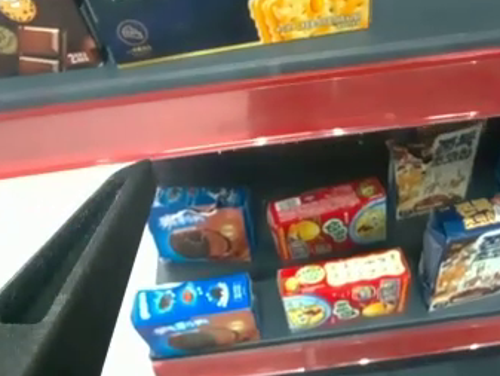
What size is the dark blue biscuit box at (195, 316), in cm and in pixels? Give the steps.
Actual span: about 13.4 cm
Opposite edges: (134, 326), (253, 307)
Span in the image = sqrt((253 - 134)^2 + (326 - 307)^2) = 121 px
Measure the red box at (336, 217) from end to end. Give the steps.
Actual span: about 15.0 cm
Opposite edges: (271, 234), (385, 206)
Span in the image = sqrt((385 - 271)^2 + (234 - 206)^2) = 117 px
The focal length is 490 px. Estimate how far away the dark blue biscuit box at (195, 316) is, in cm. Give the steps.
Distance from the camera = focal length * actual span / span in the image = 490 * 13.4 / 121 = 54.3 cm
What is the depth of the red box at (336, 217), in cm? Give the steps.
Distance from the camera = focal length * actual span / span in the image = 490 * 15.0 / 117 = 62.8 cm
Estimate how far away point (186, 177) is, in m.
0.685
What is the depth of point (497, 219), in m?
0.499
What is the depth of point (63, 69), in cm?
29.0
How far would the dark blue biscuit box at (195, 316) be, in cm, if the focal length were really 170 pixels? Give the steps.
Distance from the camera = focal length * actual span / span in the image = 170 * 13.4 / 121 = 18.8 cm
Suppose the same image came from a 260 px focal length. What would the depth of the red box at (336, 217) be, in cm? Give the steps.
Distance from the camera = focal length * actual span / span in the image = 260 * 15.0 / 117 = 33.3 cm
